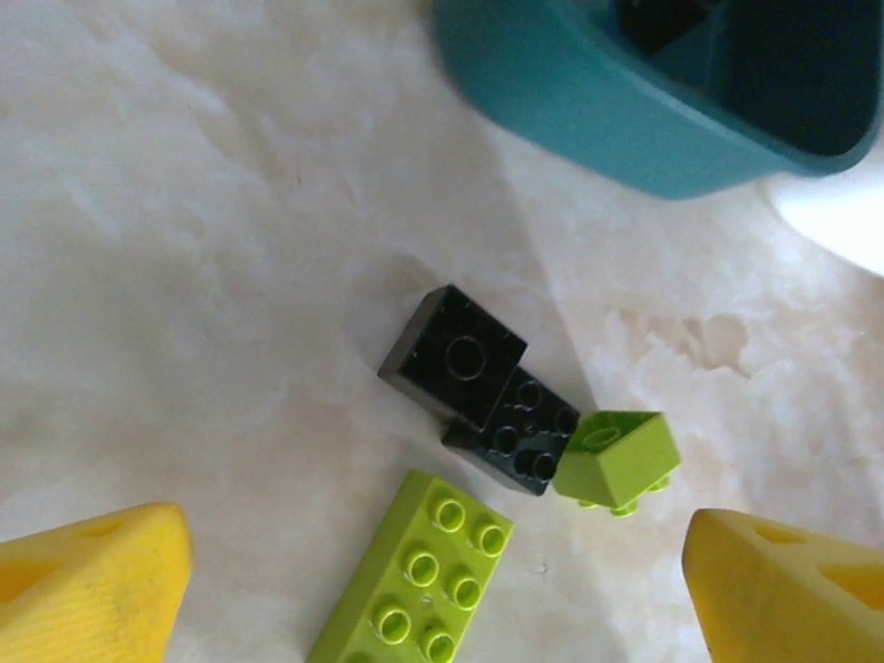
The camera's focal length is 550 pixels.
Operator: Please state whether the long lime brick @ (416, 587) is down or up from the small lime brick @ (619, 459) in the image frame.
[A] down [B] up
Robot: A
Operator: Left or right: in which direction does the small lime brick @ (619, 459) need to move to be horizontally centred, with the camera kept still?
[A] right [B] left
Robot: B
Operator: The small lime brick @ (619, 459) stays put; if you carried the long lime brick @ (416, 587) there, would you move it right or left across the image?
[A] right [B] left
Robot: A
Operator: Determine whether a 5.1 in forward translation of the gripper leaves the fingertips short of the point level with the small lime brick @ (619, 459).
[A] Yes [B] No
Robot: B
